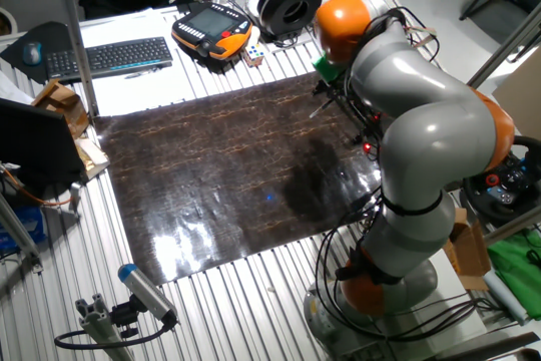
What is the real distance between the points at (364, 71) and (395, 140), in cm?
19.9
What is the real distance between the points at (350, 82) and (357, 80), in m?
0.350
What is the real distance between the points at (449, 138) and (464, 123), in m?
0.040
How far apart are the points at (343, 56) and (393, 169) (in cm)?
38.7
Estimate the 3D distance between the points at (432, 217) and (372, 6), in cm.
48.1
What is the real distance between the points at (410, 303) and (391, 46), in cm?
53.1
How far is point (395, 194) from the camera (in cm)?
80.3
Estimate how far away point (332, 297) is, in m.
1.177
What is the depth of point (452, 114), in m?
0.733
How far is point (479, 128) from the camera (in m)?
0.717
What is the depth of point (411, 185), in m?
0.758
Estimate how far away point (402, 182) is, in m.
0.763
